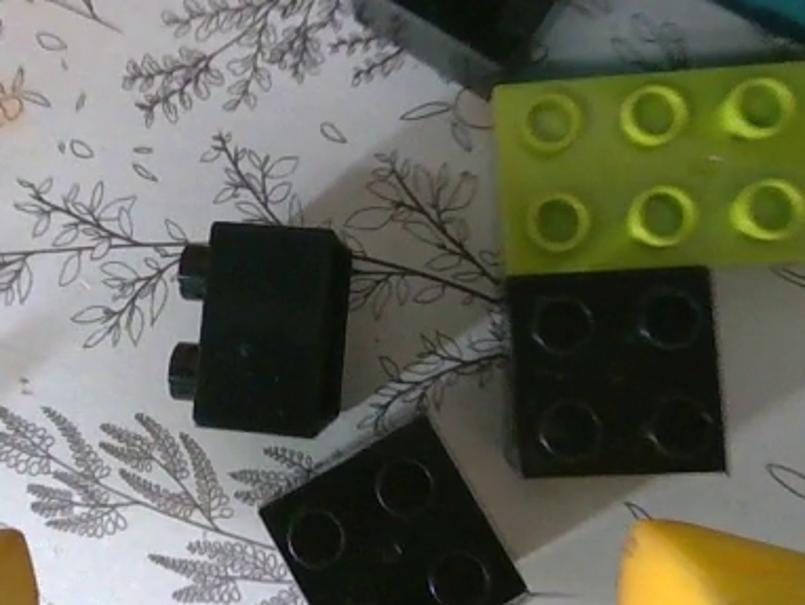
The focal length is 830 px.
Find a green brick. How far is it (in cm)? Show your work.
Pixel: (749, 165)
Opposite edges: (702, 70), (715, 263)
Size in the image = √((715 − 702)² + (263 − 70)²) = 193 px
Actual size ≈ 3.1 cm
Depth = focal length × actual size / size in the image = 830 × 3.1 / 193 = 13.3 cm
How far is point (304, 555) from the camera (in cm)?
12.8
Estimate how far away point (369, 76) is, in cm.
15.7
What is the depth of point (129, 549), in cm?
15.4
